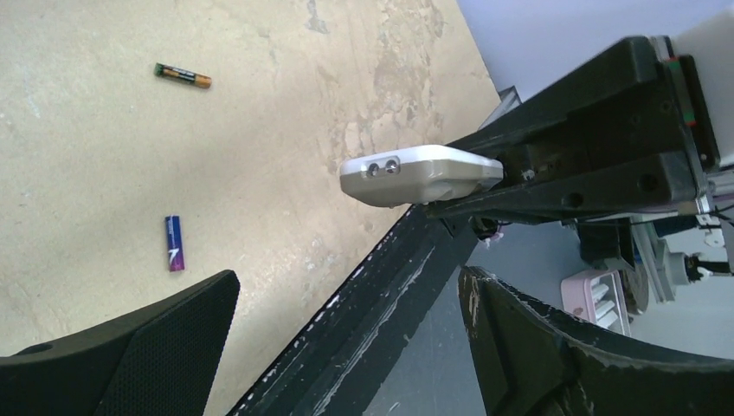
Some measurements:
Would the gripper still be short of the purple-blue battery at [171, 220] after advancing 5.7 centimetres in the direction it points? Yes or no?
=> yes
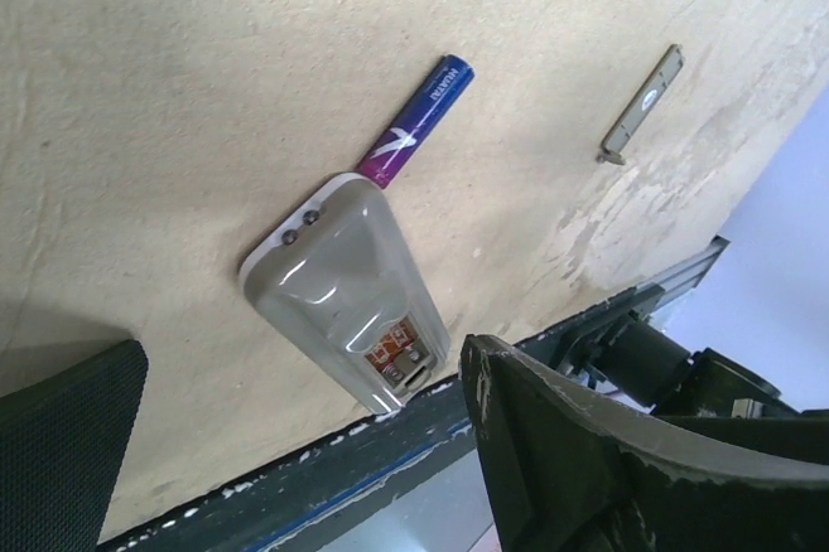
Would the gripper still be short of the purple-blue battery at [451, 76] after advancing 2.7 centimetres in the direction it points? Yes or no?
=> yes
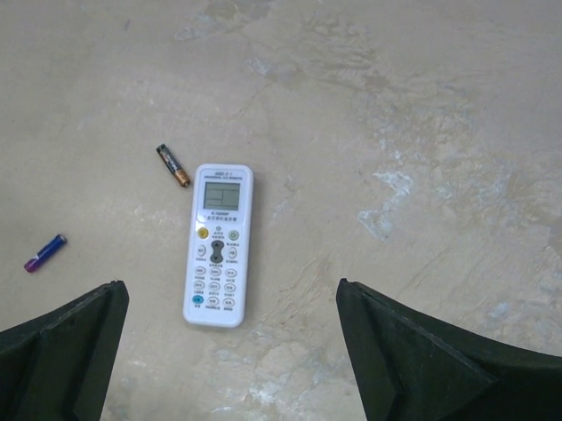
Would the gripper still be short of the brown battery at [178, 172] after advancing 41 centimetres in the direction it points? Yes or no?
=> no
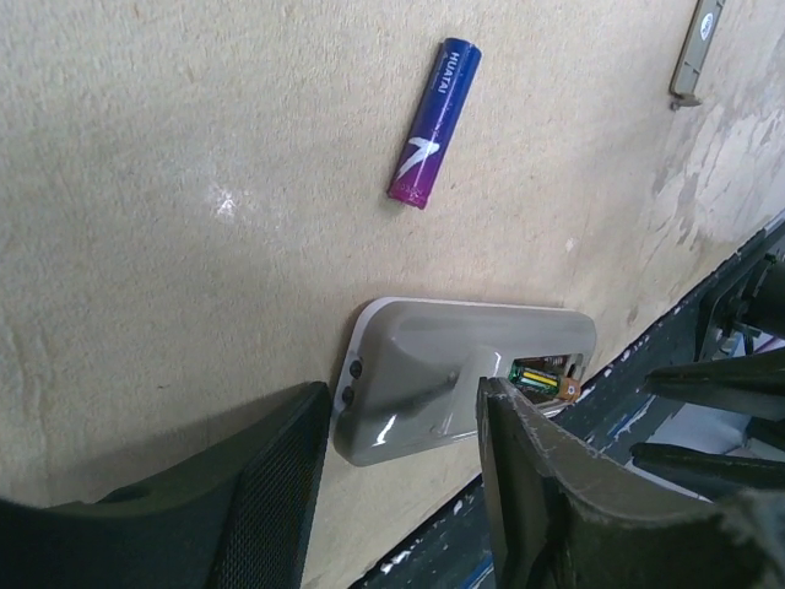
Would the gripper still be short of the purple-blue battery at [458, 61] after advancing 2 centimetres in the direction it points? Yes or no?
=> yes
